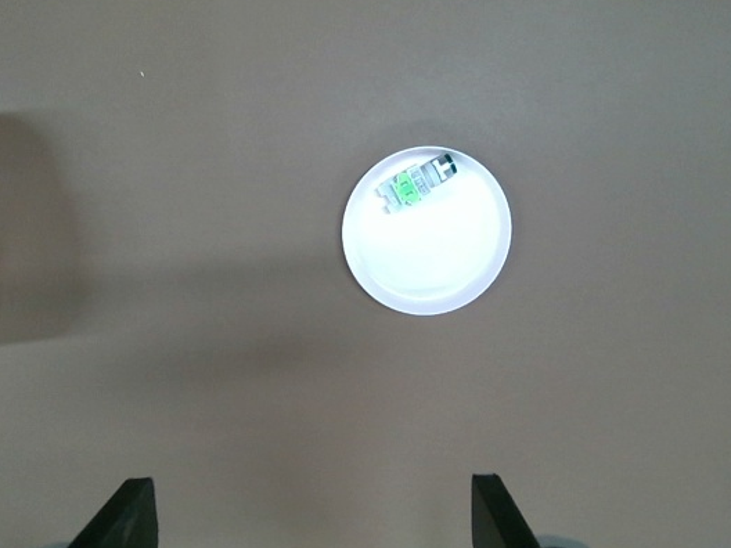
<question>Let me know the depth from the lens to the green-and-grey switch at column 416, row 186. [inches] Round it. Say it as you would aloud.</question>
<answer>Twenty-two inches.</answer>
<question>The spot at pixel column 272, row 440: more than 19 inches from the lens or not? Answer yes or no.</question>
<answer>Yes.</answer>
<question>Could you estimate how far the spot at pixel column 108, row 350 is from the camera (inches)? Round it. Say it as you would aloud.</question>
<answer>Twenty-five inches.</answer>
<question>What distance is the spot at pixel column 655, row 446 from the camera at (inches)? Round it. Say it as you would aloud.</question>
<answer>Twenty-six inches.</answer>
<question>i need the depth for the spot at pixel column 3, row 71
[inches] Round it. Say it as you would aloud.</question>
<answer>Twenty-two inches.</answer>
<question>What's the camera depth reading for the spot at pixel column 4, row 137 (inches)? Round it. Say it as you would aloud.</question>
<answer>Twenty-three inches.</answer>
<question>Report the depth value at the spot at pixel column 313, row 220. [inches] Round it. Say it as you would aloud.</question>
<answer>Twenty-four inches.</answer>
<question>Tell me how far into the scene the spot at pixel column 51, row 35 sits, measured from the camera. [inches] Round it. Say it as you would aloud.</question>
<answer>Twenty-two inches.</answer>
